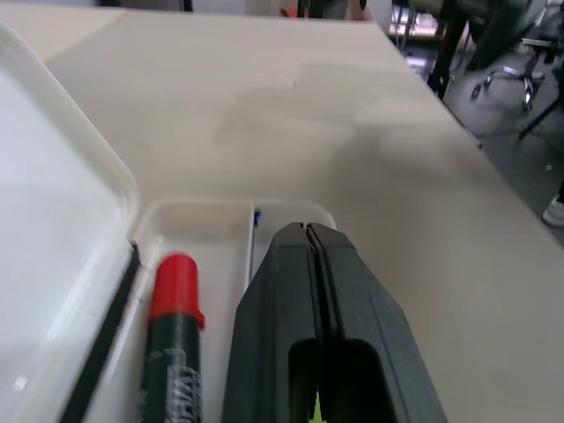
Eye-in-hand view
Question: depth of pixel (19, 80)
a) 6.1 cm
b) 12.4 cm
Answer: b

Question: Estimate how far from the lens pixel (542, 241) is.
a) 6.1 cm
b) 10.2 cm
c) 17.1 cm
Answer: c

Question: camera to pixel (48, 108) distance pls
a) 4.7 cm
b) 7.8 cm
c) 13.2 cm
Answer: c

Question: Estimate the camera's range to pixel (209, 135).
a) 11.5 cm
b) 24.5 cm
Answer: b

